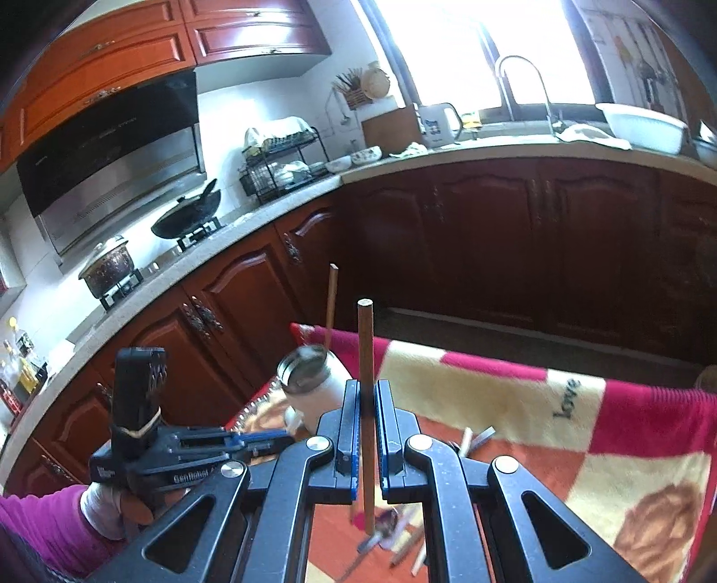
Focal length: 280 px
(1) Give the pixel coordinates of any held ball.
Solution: I don't see any held ball in this image.
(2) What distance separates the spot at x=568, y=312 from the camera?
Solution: Somewhere near 32.2 inches.
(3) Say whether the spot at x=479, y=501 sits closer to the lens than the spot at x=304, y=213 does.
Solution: yes
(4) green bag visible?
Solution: no
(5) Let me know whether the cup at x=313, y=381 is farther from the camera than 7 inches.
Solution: yes
